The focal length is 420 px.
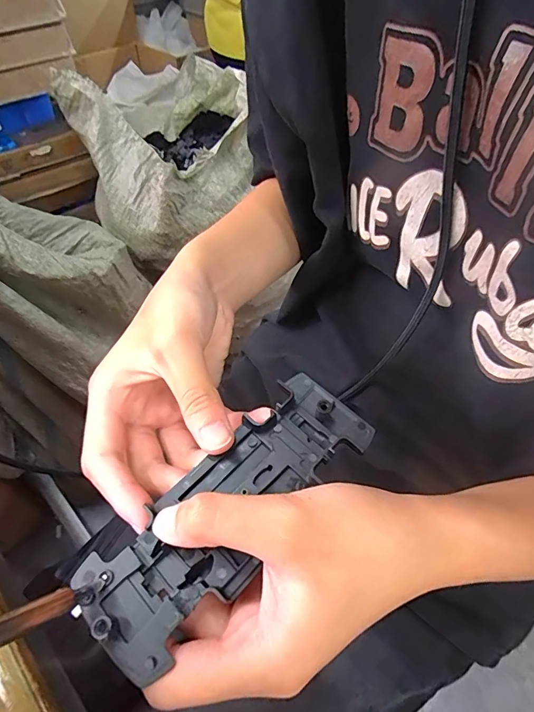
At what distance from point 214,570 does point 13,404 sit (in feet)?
2.107

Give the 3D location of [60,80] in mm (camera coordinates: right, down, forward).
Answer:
(-368, -492, 748)

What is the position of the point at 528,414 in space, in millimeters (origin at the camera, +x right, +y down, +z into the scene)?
(151, 34, 242)

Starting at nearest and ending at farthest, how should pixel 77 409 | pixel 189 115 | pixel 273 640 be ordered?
pixel 273 640
pixel 77 409
pixel 189 115

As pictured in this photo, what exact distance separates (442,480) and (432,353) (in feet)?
0.276

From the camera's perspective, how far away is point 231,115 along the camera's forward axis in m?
0.856

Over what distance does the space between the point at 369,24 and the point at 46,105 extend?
0.961m

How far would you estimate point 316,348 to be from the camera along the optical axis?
1.187 feet

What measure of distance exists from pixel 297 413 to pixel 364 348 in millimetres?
150

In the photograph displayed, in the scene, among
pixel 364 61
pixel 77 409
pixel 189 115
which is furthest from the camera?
pixel 189 115

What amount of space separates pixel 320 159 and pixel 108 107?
69.2 cm

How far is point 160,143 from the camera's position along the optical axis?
824 millimetres

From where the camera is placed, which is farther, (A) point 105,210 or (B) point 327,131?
(A) point 105,210

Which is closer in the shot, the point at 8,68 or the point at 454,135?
the point at 454,135

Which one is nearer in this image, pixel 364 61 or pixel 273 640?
pixel 273 640

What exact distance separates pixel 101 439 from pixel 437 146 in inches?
8.31

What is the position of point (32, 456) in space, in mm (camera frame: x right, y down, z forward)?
(-442, 191, 791)

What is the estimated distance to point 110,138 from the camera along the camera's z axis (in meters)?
0.787

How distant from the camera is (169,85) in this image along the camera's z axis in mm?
1737

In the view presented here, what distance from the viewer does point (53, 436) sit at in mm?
735

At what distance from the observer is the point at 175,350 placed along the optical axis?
0.188 m

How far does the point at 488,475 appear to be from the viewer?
25.0cm

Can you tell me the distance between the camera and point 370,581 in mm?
145
